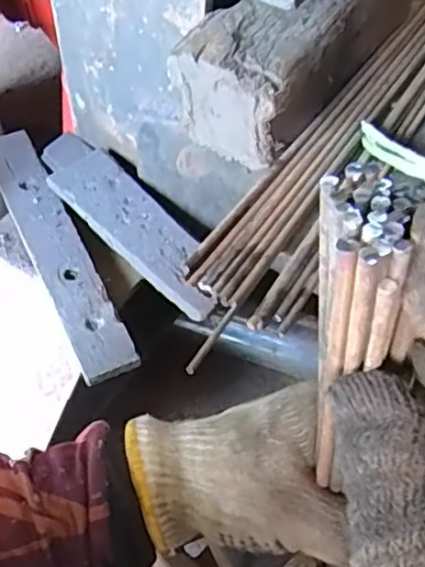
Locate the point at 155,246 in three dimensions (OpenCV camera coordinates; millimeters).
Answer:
(-51, -33, 580)

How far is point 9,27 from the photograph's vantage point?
119.3cm

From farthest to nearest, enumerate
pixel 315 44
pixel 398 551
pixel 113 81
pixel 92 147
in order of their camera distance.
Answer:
pixel 92 147 → pixel 113 81 → pixel 315 44 → pixel 398 551

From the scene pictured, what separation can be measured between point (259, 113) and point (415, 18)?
22.5 cm

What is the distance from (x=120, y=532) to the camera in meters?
0.307

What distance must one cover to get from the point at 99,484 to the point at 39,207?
1.236 ft

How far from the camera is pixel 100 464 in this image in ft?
1.009

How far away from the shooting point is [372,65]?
526mm

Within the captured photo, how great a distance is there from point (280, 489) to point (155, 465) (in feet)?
0.207

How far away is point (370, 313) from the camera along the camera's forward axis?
0.641 feet

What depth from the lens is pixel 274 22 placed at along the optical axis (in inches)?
18.12

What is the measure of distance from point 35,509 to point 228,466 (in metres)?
0.092

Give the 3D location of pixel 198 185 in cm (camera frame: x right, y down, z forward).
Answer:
(-1.3, -8.6, 57.9)

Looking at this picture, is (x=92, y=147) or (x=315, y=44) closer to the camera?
(x=315, y=44)

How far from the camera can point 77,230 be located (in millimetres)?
611

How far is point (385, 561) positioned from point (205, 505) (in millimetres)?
135

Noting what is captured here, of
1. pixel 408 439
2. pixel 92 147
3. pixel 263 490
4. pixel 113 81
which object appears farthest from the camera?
pixel 92 147

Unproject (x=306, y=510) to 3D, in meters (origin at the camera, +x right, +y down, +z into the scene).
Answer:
(0.040, 0.097, 0.279)

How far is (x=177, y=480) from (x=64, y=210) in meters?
0.370

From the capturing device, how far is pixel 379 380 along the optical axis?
209 mm

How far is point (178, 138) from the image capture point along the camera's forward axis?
55.7 cm

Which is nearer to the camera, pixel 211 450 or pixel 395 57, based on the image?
pixel 211 450

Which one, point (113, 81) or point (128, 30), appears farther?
point (113, 81)
